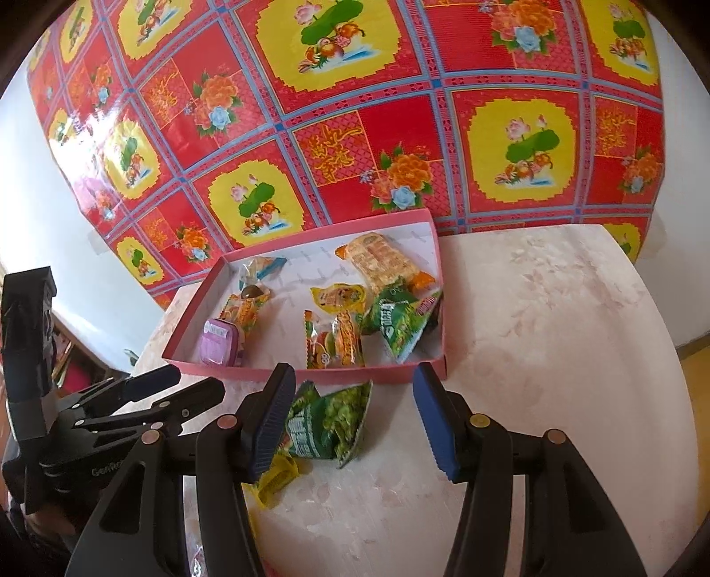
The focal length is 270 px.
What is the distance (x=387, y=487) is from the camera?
13.4cm

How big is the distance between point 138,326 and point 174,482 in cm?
80.2

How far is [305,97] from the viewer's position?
0.634 ft

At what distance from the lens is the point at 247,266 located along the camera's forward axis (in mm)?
308

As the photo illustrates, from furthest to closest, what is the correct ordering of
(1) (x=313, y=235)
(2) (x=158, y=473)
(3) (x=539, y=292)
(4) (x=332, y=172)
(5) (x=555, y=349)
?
1. (1) (x=313, y=235)
2. (4) (x=332, y=172)
3. (3) (x=539, y=292)
4. (5) (x=555, y=349)
5. (2) (x=158, y=473)

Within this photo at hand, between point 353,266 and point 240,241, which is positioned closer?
point 353,266

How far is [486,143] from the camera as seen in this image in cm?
19.9

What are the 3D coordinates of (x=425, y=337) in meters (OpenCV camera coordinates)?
(0.046, 0.027, 0.175)

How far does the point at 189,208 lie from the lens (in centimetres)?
29.6

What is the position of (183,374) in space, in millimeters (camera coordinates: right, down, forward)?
(-195, 88, 257)

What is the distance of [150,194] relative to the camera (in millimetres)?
277

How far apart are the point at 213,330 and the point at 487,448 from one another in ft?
0.81

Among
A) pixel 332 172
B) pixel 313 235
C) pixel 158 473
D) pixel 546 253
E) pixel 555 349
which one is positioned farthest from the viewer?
pixel 313 235

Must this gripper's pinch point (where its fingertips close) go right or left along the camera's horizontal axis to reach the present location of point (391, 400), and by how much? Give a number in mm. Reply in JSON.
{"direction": "right", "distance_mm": 23}

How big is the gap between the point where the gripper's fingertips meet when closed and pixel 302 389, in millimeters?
54

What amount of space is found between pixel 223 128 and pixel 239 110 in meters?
0.03

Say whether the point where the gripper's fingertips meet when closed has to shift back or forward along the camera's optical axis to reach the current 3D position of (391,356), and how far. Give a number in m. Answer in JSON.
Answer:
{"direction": "forward", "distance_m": 0.069}

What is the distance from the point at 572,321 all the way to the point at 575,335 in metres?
0.01

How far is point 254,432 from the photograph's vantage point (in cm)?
7.2

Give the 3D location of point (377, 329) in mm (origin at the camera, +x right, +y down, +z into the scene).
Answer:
(16, 23, 198)

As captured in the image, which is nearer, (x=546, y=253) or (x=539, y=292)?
(x=539, y=292)

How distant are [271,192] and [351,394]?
228 millimetres

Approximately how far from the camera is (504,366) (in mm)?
162

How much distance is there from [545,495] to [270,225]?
0.34 metres

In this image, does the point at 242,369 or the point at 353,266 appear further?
the point at 353,266

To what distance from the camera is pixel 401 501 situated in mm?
125

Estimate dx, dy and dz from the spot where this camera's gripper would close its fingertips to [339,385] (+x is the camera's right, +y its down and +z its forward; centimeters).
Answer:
(-1.3, 2.8, 6.4)
